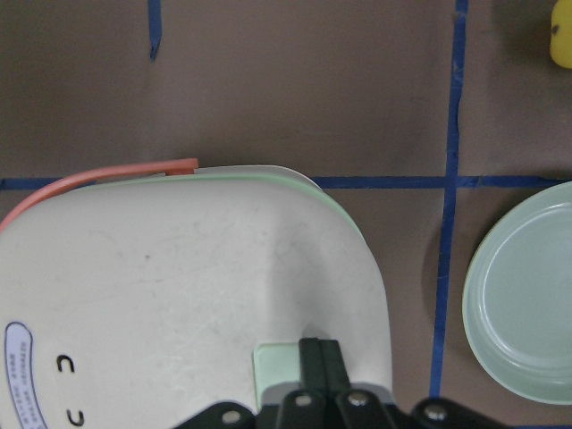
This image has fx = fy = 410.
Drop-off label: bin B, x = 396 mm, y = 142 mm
Q1. Range to the spot @ column 280, row 365? Answer in a sentence.
A1. In this image, the depth of the spot @ column 280, row 365 is roughly 17.2 cm.

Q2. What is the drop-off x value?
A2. 396 mm

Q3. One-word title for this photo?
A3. Tabletop

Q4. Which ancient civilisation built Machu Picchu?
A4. The Inca

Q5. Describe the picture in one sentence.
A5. A black gripper is over a white, rounded object with a pale green edge, beside a pale green plate on a brown surface marked with blue tape.

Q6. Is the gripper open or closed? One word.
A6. Closed

